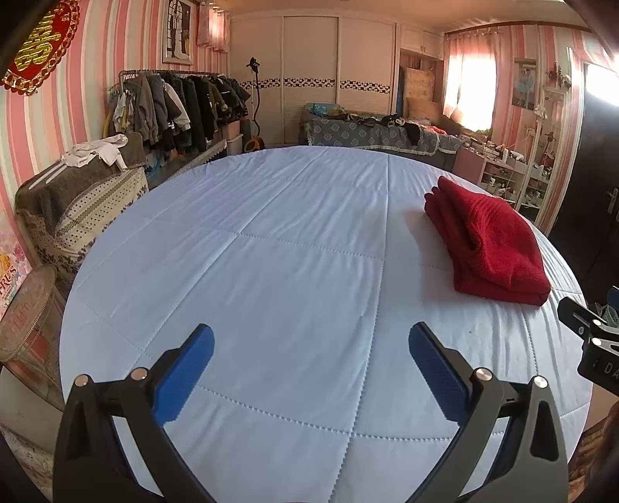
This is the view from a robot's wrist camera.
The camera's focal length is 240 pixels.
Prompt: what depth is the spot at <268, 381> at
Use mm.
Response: It's 201 millimetres away.

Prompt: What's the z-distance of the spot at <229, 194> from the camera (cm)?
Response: Roughly 52.3 centimetres.

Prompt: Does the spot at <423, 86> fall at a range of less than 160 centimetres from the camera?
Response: no

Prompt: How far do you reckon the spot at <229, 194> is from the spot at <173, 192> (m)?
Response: I'd say 0.181 metres.

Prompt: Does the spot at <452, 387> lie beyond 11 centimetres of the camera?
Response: no

